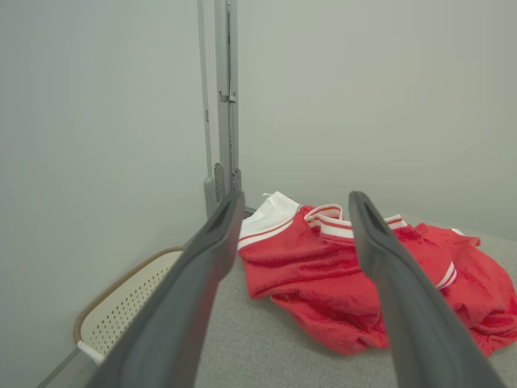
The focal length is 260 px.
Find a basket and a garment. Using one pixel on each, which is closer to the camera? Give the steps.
Basket: at (105, 319), depth: about 54.6 cm
Garment: at (296, 246), depth: about 30.4 cm
Comparison: 30.4 < 54.6
Closer to the camera: garment
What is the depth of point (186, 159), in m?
0.752
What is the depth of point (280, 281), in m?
0.278
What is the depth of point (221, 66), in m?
0.814
